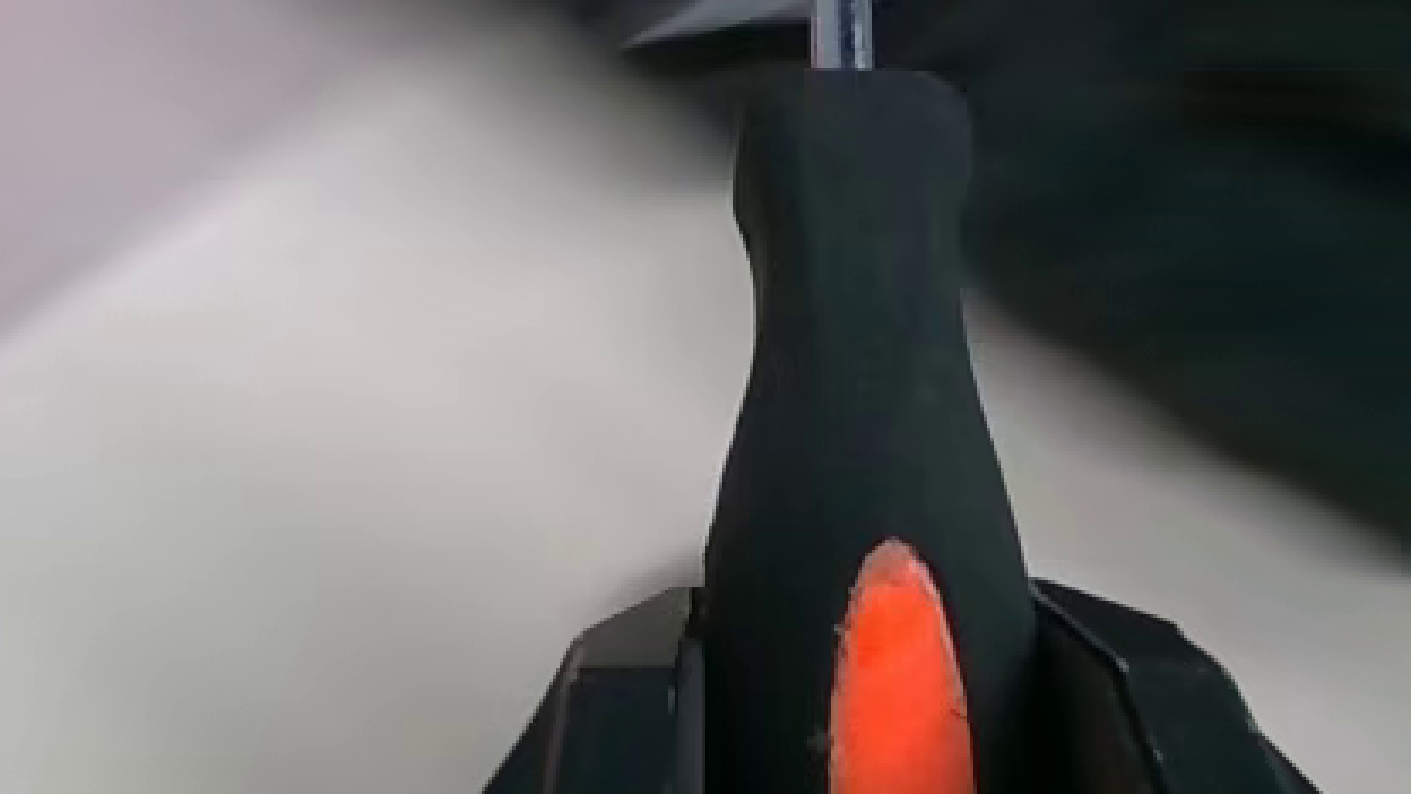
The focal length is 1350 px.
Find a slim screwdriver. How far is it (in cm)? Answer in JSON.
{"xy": [893, 765], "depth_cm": 7.5}
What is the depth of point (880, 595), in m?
0.078
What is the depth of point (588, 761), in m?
0.068
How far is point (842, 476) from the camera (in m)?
0.081
